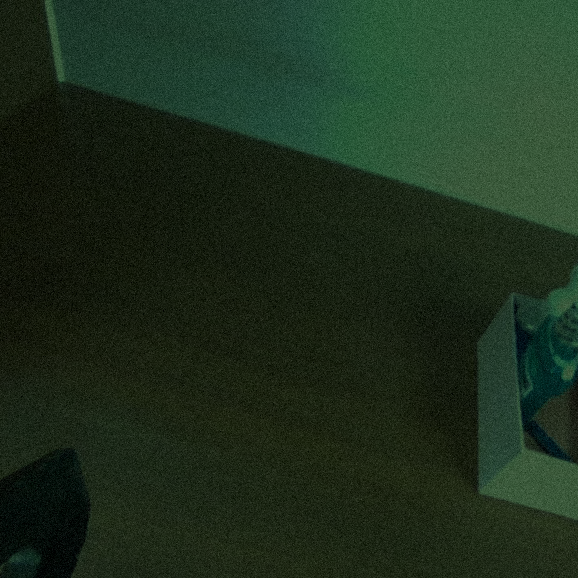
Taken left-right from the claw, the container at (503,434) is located 146 millimetres to the right.
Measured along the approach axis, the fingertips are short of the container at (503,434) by 301 millimetres.
